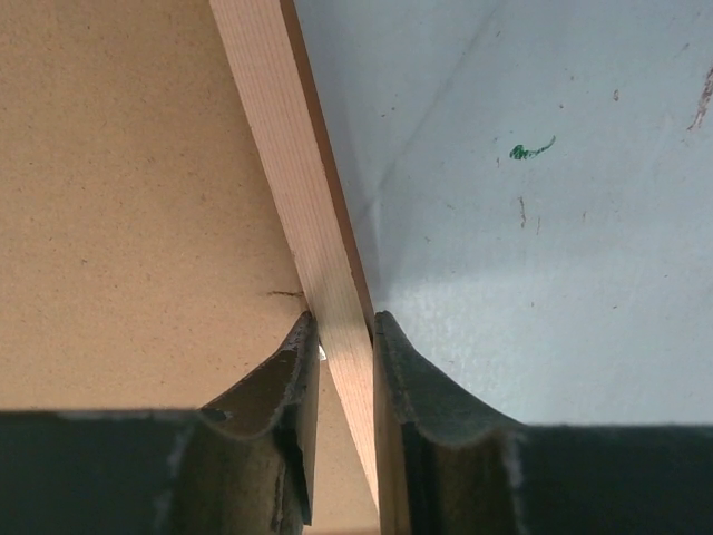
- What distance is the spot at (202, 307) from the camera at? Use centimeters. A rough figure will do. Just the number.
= 16
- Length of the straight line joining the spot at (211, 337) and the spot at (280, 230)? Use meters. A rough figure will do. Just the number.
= 0.05
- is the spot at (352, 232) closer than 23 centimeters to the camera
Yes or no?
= Yes.
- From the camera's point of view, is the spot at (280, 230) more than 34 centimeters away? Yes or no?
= No.
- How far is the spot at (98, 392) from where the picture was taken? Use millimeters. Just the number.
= 178
